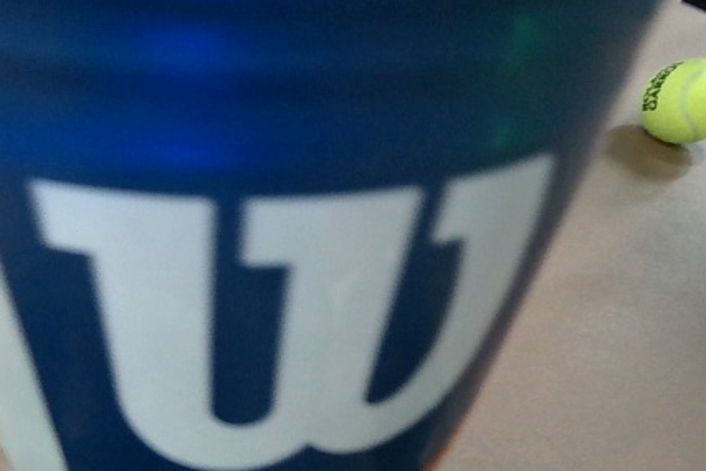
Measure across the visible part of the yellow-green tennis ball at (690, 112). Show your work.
Physical size ~ 6.4 cm
Opposite edges: (690, 60), (690, 141)
Size in the image = 141 - 60 = 81 px
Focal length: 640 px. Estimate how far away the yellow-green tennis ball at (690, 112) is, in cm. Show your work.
Distance = focal length * physical size / size in the image = 640 * 6.4 / 81 = 50.6 cm
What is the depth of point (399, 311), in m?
0.09
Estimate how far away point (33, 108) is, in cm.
6.9
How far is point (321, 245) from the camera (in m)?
0.08
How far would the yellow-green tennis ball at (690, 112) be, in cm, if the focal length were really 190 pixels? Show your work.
Distance = focal length * physical size / size in the image = 190 * 6.4 / 81 = 15.0 cm
